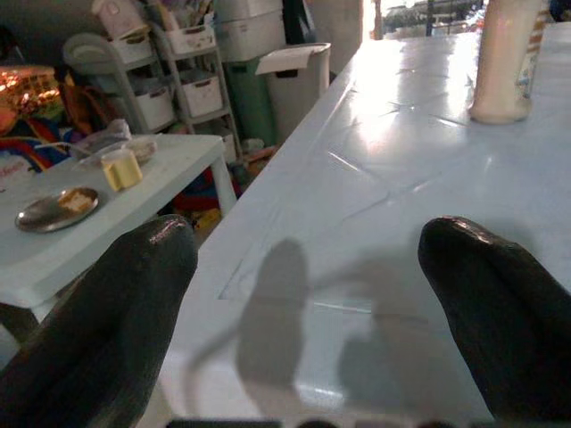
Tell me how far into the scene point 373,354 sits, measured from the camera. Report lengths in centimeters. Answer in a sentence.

From the lens, point 373,354 is about 12.9 cm away.

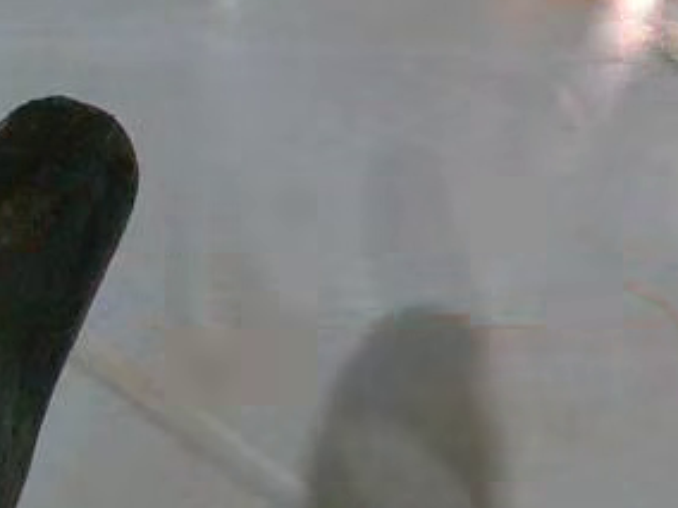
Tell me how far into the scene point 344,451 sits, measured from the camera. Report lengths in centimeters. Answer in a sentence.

From the lens, point 344,451 is about 15.1 cm away.

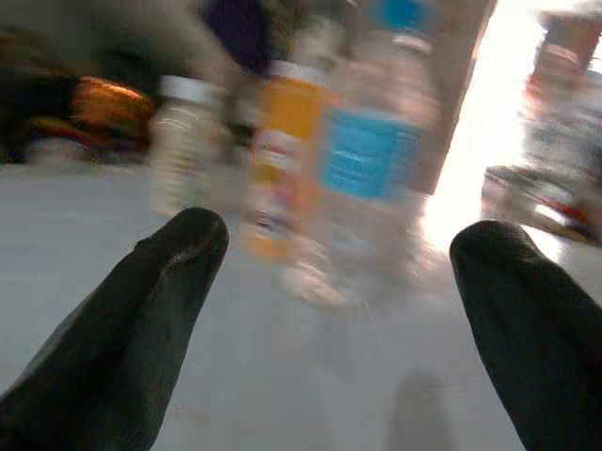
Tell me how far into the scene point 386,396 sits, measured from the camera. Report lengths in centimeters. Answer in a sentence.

From the lens, point 386,396 is about 22.3 cm away.

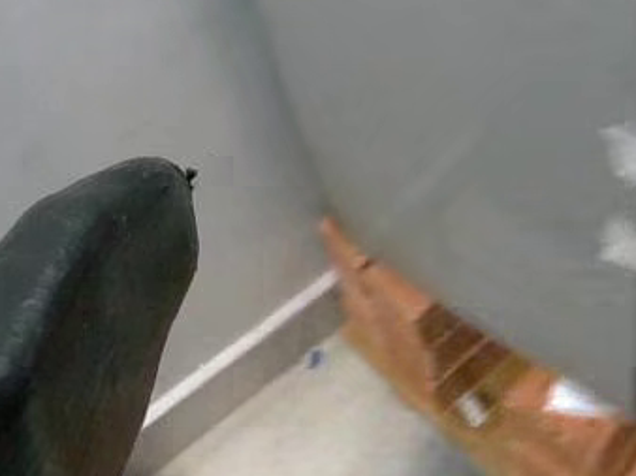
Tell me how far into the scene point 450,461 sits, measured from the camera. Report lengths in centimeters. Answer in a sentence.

From the lens, point 450,461 is about 87.2 cm away.

